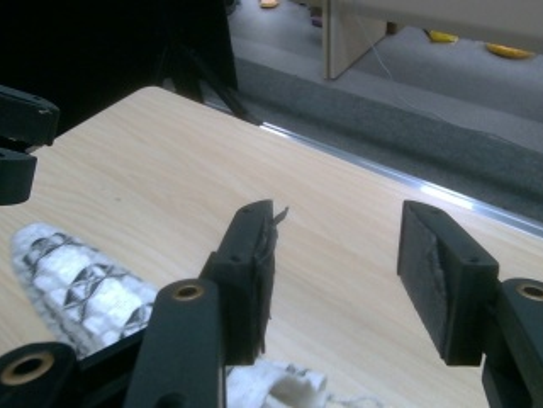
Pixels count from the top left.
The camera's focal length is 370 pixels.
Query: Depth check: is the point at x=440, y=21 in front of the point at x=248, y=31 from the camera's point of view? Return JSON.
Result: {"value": true}
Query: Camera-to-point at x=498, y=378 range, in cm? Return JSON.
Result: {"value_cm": 6.6}
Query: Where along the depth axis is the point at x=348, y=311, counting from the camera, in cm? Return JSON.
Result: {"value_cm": 33.7}
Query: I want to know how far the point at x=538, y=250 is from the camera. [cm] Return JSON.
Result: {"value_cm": 35.2}
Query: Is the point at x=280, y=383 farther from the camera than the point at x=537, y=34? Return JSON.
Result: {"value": false}
